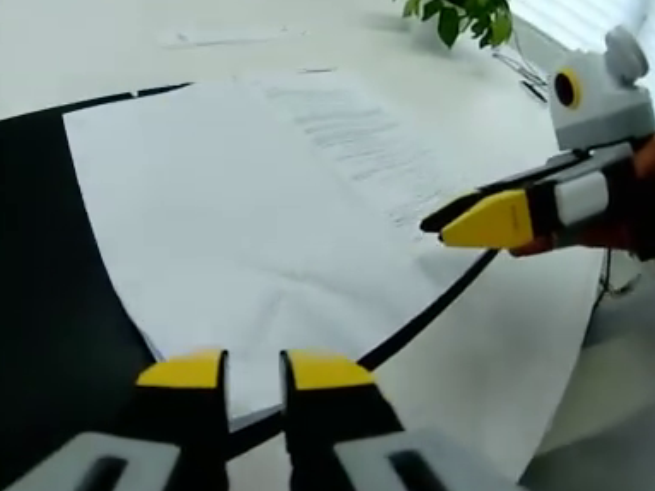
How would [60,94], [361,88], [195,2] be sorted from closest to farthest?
[60,94]
[361,88]
[195,2]

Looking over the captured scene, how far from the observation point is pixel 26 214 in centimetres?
17.7

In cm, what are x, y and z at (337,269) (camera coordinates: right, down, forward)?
(0.7, 1.6, 23.4)

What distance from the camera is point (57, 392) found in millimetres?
131

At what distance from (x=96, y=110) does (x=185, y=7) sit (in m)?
0.390

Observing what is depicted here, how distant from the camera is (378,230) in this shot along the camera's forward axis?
268mm

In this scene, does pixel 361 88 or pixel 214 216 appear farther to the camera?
pixel 361 88

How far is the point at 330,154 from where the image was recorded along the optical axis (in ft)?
1.019

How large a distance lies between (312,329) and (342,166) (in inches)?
6.09

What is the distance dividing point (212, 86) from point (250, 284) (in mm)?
234

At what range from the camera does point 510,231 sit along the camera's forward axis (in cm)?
18.0

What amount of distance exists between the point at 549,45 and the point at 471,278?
232.0 cm

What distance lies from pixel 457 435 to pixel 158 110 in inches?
13.75

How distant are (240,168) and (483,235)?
182mm

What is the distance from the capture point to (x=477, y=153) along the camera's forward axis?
0.442m

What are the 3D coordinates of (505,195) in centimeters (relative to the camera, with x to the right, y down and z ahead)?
(9.7, -2.2, 17.7)

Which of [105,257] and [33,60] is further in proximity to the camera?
[33,60]

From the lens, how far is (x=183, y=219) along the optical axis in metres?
0.222

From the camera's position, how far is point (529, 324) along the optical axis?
27.3 cm

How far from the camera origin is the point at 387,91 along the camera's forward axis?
1.558 ft

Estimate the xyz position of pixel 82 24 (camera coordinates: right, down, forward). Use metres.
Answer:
(-0.355, -0.322, 0.368)

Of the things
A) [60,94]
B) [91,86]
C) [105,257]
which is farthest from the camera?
[91,86]
